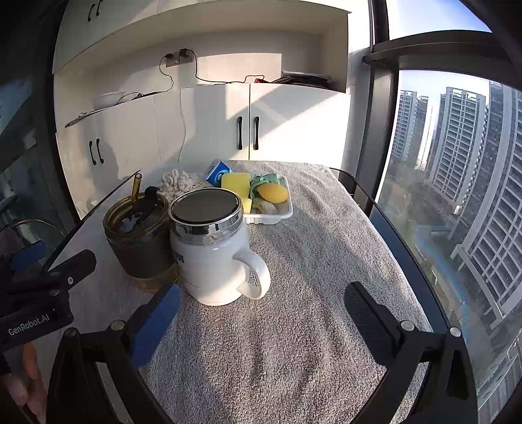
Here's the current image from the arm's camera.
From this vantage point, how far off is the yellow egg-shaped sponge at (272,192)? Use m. 0.375 m.
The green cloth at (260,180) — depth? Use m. 0.413 m.
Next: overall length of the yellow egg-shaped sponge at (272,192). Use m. 0.061 m.
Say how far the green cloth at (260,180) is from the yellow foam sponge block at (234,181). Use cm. 5.4 cm.
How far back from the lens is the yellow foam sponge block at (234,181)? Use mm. 402 mm.
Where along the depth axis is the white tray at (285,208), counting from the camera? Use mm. 369 mm.
